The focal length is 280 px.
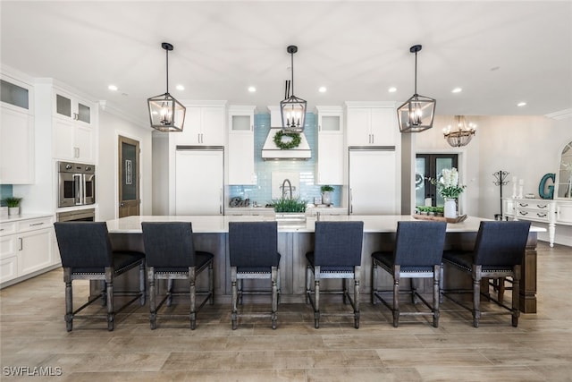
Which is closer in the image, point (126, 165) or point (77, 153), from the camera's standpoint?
point (77, 153)

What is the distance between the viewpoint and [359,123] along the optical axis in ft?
16.3

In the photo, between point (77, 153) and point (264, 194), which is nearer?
point (77, 153)

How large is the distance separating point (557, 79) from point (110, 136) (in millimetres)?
7147

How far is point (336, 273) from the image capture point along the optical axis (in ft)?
7.84

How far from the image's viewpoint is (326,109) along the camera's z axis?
5.15 m

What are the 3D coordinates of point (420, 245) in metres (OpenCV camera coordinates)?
(1.13, 0.46, 2.33)

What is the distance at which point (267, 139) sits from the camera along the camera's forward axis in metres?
5.12

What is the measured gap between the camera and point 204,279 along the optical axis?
9.58 ft

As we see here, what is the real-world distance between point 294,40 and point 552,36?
258 cm

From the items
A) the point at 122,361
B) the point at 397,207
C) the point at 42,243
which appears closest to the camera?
the point at 122,361

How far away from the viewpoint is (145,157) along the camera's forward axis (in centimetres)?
623

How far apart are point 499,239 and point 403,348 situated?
1223mm

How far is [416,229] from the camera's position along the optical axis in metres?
2.30

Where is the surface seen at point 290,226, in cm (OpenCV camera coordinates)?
(5, 36, 277)

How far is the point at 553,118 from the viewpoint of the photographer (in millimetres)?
5699

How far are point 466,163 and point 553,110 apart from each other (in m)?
2.22

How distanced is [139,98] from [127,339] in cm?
382

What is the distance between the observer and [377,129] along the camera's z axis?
16.3 feet

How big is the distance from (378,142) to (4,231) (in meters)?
5.44

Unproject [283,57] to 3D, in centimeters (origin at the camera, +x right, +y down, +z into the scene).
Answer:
(-3, -153, 318)

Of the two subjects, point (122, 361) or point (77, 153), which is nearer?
point (122, 361)

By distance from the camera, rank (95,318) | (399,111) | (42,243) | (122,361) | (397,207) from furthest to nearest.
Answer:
(397,207)
(42,243)
(399,111)
(95,318)
(122,361)
